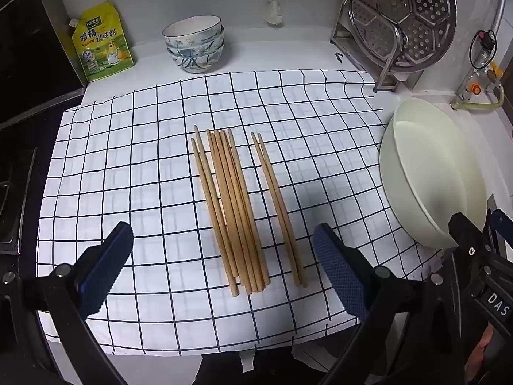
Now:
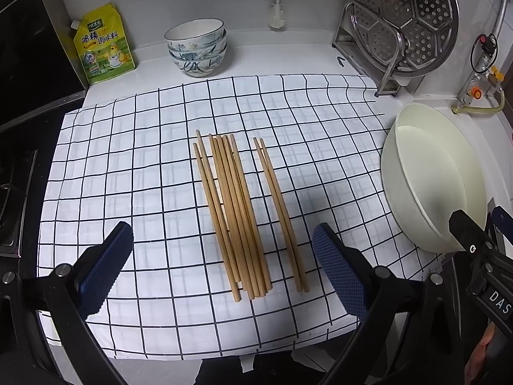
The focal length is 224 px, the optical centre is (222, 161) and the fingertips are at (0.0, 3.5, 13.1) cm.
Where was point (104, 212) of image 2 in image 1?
[102, 208]
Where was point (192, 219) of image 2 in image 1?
[190, 214]
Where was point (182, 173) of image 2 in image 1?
[180, 168]
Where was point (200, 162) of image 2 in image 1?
[197, 157]
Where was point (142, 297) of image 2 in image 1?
[140, 293]
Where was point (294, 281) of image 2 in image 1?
[292, 275]
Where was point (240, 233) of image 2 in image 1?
[238, 228]
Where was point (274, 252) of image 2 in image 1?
[272, 246]
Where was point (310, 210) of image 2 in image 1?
[308, 204]
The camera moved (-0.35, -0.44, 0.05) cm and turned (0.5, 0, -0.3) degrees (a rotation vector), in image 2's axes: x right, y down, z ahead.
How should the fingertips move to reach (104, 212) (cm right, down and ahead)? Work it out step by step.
In image 1: (102, 208)
Lens distortion: too large to triangulate
Depth by eye ~ 29.1 cm
Right of the camera ~ -17.5 cm
Down from the camera ~ 7.6 cm
From the fingertips = (right, down, depth) - fingertips = (-17.5, 7.6, 29.1) - (0.0, 3.5, 13.1) = (-17.5, 4.1, 16.0) cm
Would closing now pinch that exact spot? no
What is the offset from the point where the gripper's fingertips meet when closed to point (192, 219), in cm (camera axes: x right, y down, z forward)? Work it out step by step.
In image 1: (190, 214)
Lens distortion: small
Without the rotation = (190, 214) rotated by (-0.5, 0, 0.3) degrees = (190, 216)
Disparity in y = 216 - 219 = -3 px, too small to triangulate
Depth by eye ~ 28.6 cm
Right of the camera ~ -4.0 cm
Down from the camera ~ 7.7 cm
From the fingertips = (right, down, depth) - fingertips = (-4.0, 7.7, 28.6) - (0.0, 3.5, 13.1) = (-4.0, 4.2, 15.5) cm
Would closing now pinch that exact spot? no
